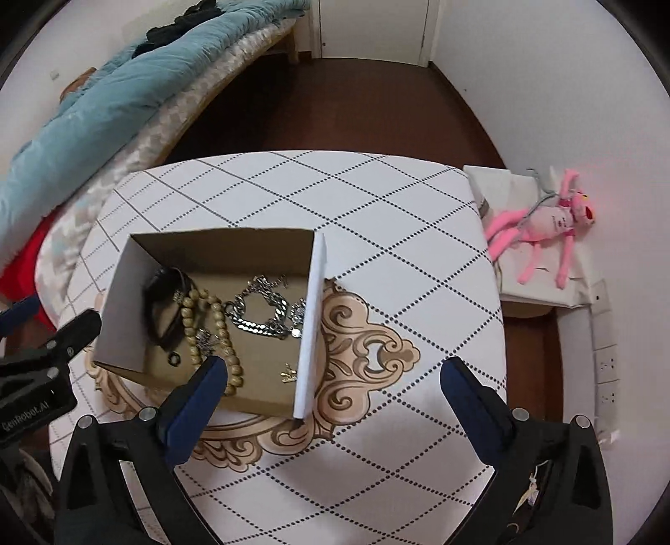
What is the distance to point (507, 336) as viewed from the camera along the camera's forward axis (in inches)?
24.99

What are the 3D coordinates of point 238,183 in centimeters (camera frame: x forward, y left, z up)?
(28.4, 11.7, 12.4)

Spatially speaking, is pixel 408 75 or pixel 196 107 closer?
pixel 196 107

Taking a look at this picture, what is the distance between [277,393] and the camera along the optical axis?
19.2 centimetres

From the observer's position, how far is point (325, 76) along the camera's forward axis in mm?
1288

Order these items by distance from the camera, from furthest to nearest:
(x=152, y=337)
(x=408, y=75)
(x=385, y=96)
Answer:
(x=408, y=75) > (x=385, y=96) > (x=152, y=337)

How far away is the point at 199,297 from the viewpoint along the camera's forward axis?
0.210 m

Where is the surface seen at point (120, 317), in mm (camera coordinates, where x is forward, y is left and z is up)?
(167, 185, -29)

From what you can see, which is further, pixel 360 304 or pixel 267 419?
pixel 360 304

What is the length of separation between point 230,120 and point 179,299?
1273 millimetres

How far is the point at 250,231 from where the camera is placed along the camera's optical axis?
173 mm

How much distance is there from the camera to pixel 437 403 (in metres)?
0.188

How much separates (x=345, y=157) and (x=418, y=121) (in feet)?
3.582

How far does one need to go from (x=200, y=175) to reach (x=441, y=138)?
3.747 feet

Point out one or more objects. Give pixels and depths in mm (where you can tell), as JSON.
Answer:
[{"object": "matt cardboard box", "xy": [218, 251], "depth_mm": 197}, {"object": "desk", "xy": [377, 201], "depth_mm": 269}, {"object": "shiny metal chain", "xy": [259, 314]}, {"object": "black leather-like band", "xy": [161, 310]}, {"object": "floor", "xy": [355, 109], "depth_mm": 1088}]

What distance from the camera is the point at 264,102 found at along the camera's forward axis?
3.732 ft

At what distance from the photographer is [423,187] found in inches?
10.96

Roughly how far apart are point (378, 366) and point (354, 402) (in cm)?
3.6
